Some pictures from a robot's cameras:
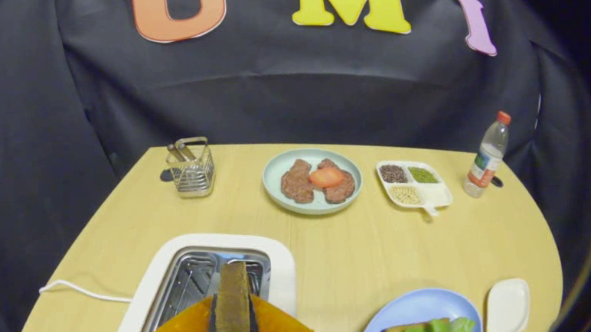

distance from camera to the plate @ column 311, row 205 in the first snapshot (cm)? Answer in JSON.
{"answer_cm": 44.8}
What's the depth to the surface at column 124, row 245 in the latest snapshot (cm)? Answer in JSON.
{"answer_cm": 33.9}
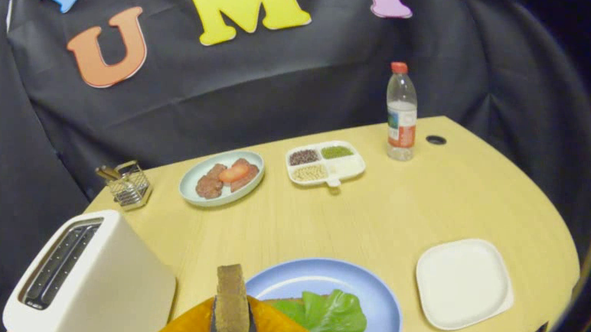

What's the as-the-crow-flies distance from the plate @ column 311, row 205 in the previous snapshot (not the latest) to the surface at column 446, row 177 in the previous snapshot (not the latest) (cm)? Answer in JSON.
{"answer_cm": 38.4}
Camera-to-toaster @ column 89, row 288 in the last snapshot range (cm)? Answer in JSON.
{"answer_cm": 12.4}
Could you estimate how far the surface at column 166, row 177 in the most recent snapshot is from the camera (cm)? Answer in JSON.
{"answer_cm": 62.2}
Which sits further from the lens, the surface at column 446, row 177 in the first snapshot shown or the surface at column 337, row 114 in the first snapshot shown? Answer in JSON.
{"answer": "surface at column 337, row 114 in the first snapshot shown"}
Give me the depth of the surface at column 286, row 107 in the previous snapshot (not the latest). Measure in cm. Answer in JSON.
{"answer_cm": 70.1}
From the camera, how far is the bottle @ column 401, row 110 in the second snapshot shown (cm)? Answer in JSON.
{"answer_cm": 45.8}
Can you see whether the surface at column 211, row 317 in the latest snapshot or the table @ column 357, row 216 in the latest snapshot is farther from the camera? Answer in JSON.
{"answer": "table @ column 357, row 216 in the latest snapshot"}
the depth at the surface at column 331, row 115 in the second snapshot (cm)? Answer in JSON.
{"answer_cm": 80.2}
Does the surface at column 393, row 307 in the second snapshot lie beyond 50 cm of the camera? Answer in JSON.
{"answer": false}
